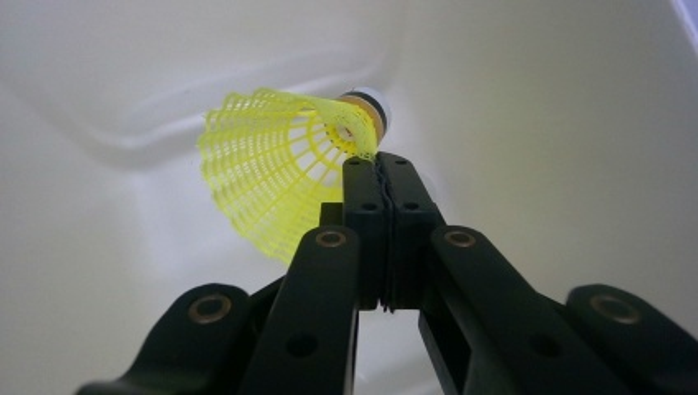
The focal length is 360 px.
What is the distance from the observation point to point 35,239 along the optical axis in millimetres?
183

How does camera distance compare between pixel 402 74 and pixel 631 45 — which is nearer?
pixel 402 74

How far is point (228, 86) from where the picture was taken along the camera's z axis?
0.203 metres

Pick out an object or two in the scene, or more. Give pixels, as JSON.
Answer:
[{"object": "yellow shuttlecock", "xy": [274, 170]}]

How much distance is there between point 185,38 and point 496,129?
189 mm

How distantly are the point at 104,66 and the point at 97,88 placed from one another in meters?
0.011

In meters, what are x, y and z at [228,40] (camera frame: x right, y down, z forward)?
(-0.067, -0.087, 0.195)

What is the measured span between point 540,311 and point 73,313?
216 millimetres

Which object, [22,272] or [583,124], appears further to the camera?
[583,124]

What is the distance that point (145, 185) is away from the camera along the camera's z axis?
19.5cm

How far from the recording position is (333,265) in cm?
7.1

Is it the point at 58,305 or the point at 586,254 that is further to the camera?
the point at 586,254

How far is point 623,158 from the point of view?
9.15 inches

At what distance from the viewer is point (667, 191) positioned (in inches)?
9.15

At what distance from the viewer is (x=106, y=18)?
177 millimetres

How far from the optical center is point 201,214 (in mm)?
196

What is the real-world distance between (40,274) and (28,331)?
0.093 ft

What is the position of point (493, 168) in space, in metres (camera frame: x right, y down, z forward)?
(0.090, -0.018, 0.222)
